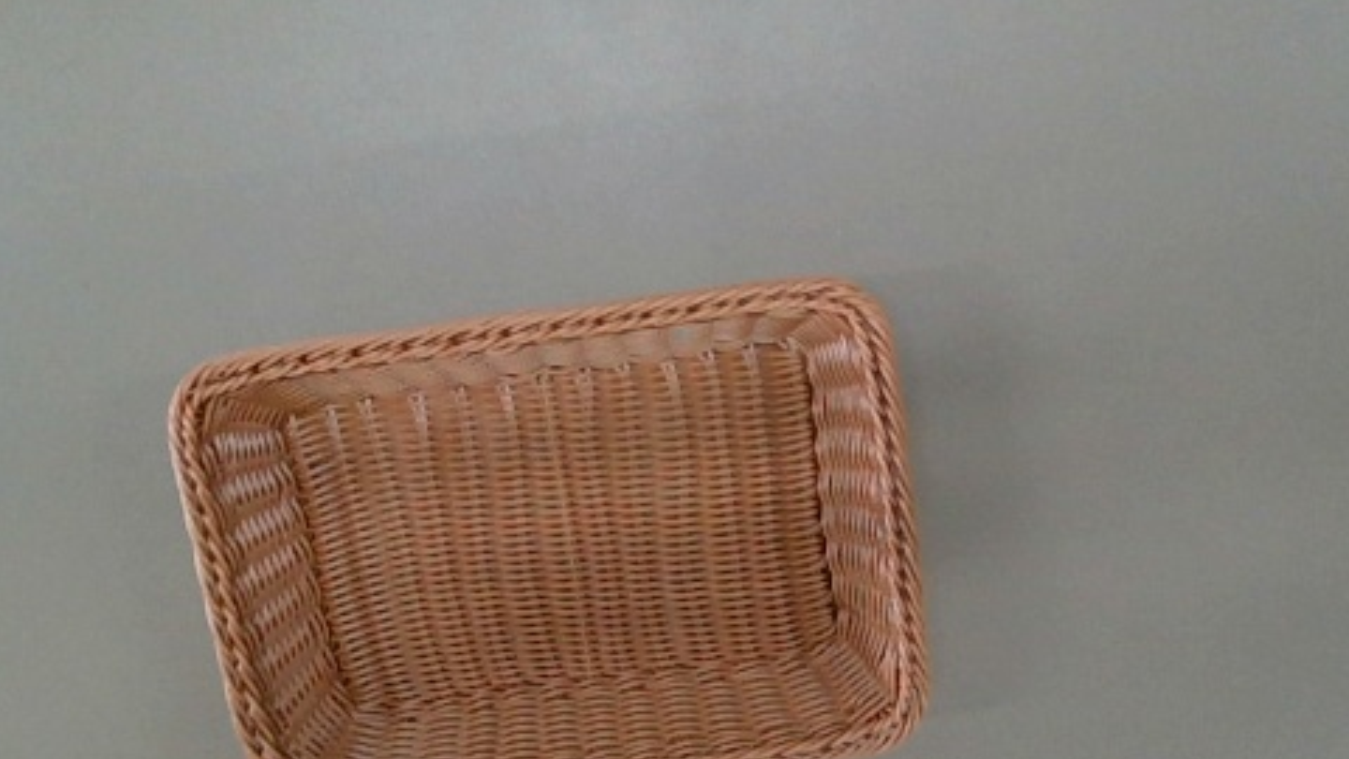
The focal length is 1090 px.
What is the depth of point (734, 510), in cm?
57.6
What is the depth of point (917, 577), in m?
0.528
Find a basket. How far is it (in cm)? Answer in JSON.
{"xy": [580, 549], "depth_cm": 57.9}
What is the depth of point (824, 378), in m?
0.550
